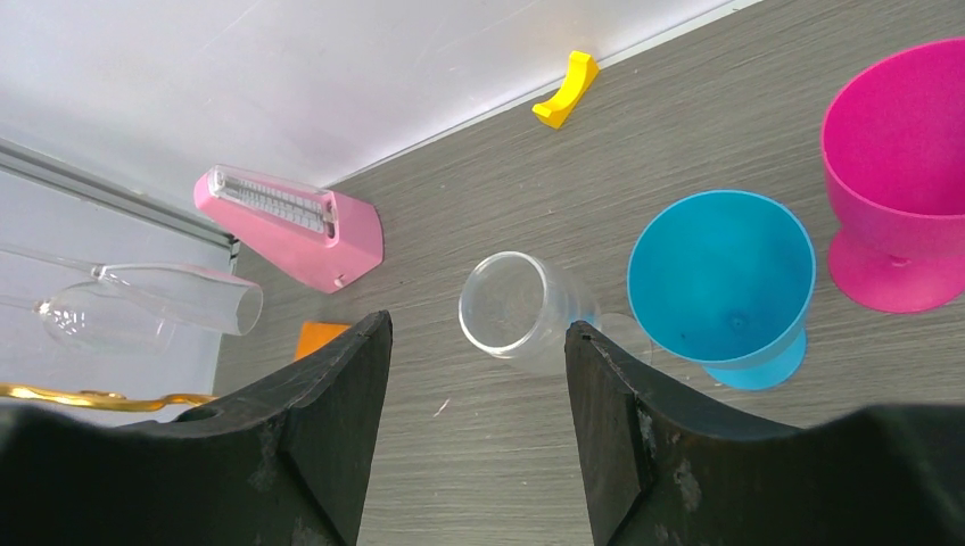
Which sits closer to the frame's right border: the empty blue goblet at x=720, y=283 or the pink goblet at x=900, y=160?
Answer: The pink goblet.
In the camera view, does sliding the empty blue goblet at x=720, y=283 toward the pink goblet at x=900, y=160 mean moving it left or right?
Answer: Right.
